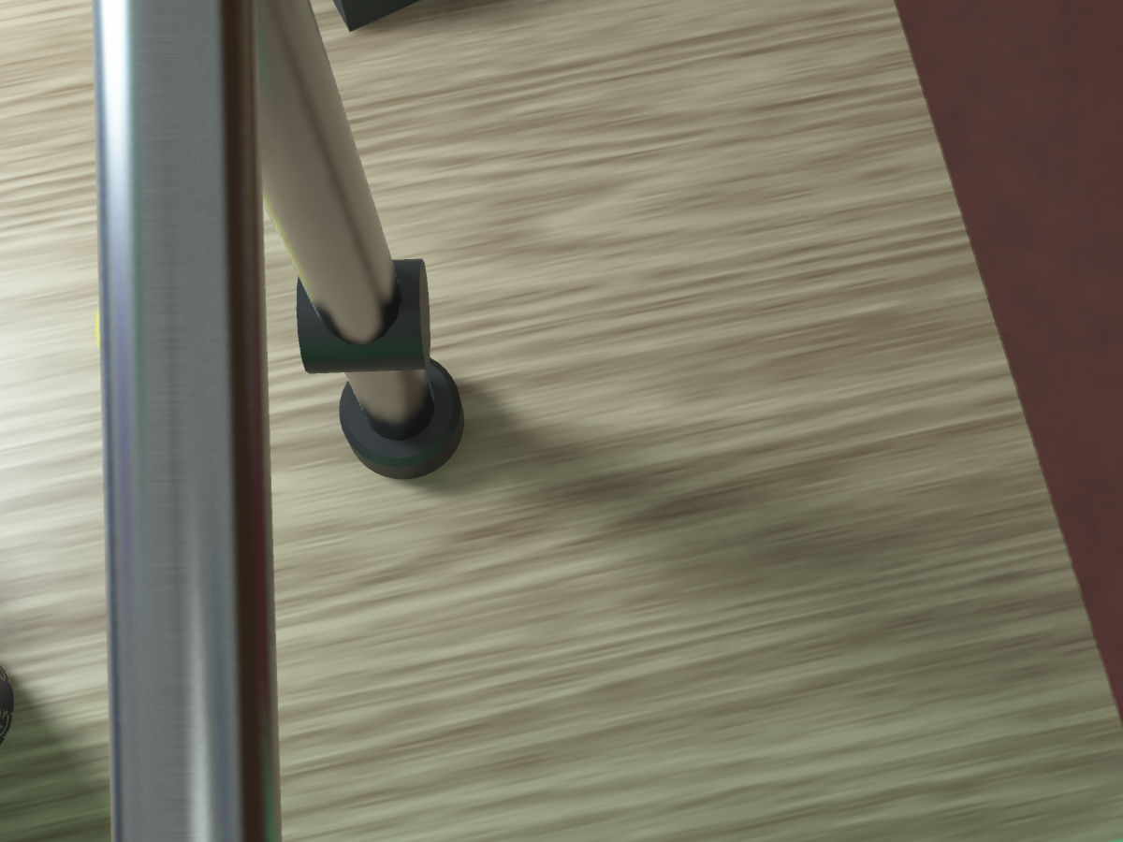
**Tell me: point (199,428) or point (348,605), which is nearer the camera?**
Point (199,428).

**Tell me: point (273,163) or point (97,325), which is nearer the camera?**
Point (273,163).

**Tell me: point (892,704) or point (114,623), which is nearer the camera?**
Point (114,623).

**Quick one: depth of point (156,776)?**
Maybe 36.0cm.

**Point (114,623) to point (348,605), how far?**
Approximately 52.0cm.

